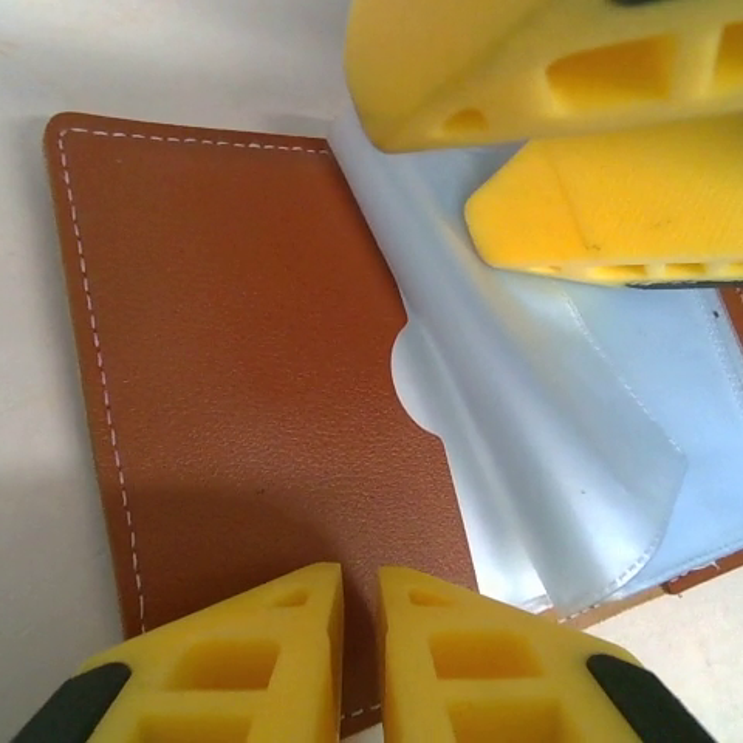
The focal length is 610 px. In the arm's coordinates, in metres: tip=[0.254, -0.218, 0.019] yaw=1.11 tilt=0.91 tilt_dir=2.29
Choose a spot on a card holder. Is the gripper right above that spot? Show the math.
Card holder: at (239, 356)
Spot straight below the gripper: (347, 597)
Gap right in the picture ≈ -0.020 m
Gap up in the picture ≈ 0.037 m
Picture right, in the arm's axes = (cos(yaw), sin(yaw)) = (cos(1.11), sin(1.11)) = (0.445, 0.896)
Picture up, in the arm's axes = (-sin(yaw), cos(yaw)) = (-0.896, 0.445)
Move = gap right × picture right + gap up × picture up = -0.020 × (0.445, 0.896) + 0.037 × (-0.896, 0.445) = (-0.042, -0.001) m
Target = tip + move = (0.254, -0.218) + (-0.042, -0.001) = (0.212, -0.219) m
Length of the move = √((-0.042)² + (-0.001)²) = 0.042 m
Lined up (within 0.02 m)? 0.042 ≥ 0.02, so no
